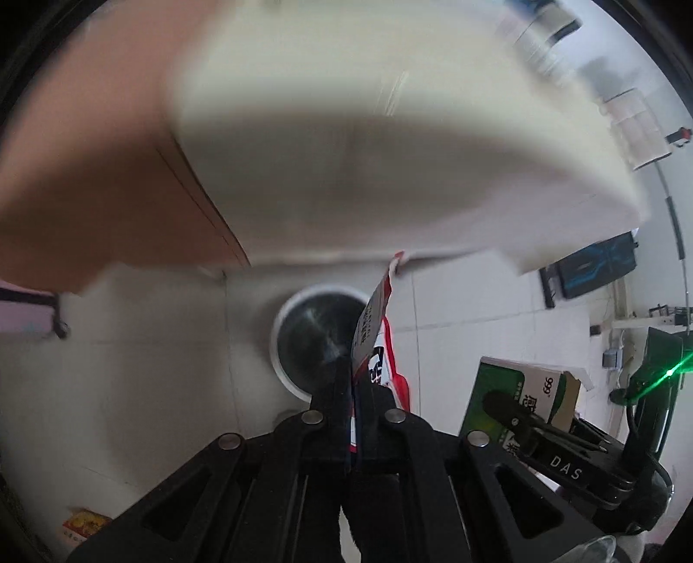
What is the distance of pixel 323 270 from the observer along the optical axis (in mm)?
861

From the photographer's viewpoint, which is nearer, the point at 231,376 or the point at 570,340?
the point at 231,376

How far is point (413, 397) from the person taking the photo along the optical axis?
87.2 cm

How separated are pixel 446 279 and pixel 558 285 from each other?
66.8cm

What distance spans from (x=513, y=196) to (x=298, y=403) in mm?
822

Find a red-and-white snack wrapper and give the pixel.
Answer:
(377,312)

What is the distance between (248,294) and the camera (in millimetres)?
813

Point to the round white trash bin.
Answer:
[312, 329]

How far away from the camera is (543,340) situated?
3.310ft

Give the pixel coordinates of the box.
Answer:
[520, 390]

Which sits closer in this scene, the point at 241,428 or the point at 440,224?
the point at 440,224

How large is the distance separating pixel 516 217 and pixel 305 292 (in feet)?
1.59

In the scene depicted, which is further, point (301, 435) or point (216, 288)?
point (216, 288)

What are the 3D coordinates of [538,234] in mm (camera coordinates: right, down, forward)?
(237, -77, 268)

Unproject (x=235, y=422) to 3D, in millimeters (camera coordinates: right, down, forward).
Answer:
(-387, 428, 763)

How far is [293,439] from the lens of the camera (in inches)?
2.56

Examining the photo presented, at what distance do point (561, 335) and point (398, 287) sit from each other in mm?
968

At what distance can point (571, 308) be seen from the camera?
1.08 meters

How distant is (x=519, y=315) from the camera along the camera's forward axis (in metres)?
0.99

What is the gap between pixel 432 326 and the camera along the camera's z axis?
35.66 inches
